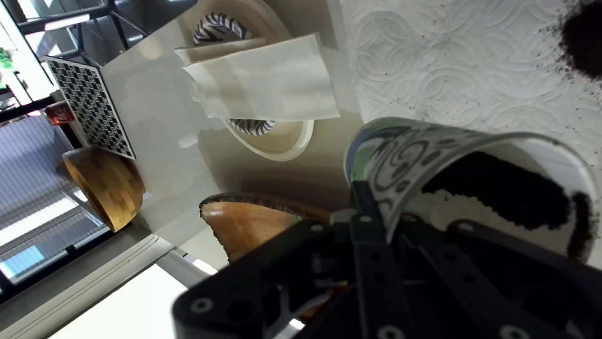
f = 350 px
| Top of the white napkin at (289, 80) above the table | 4.1 centimetres |
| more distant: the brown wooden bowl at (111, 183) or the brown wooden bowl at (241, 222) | the brown wooden bowl at (111, 183) |
